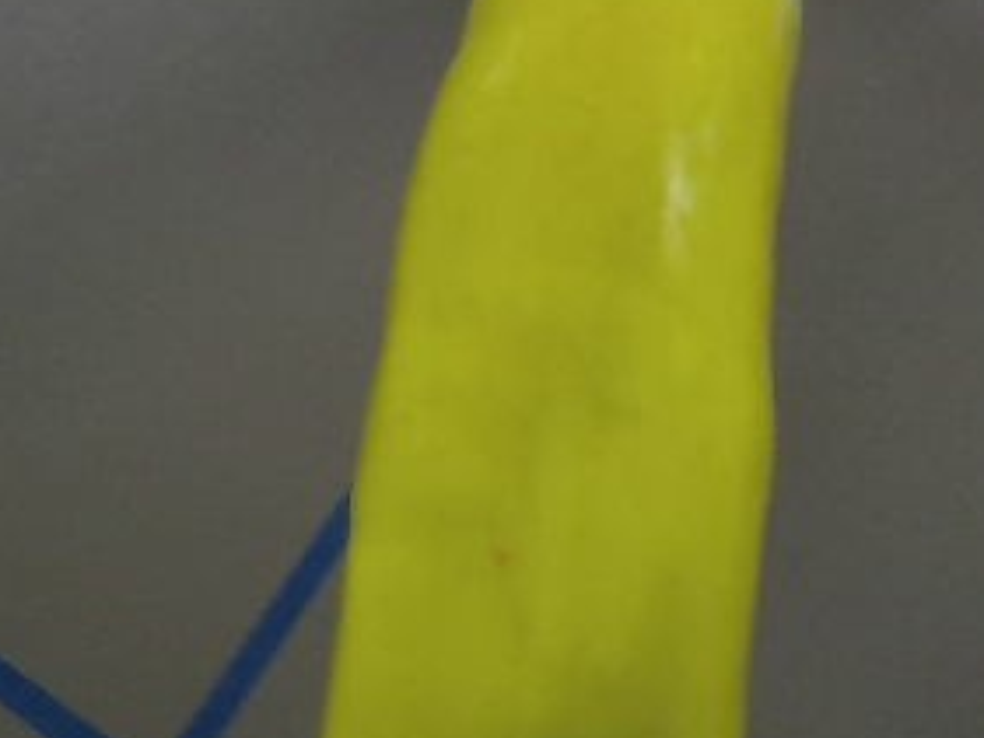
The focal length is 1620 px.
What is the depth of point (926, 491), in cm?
44.9
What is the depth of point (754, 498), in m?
0.135
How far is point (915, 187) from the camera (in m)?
0.506
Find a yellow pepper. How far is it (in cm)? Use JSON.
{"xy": [565, 463], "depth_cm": 13.1}
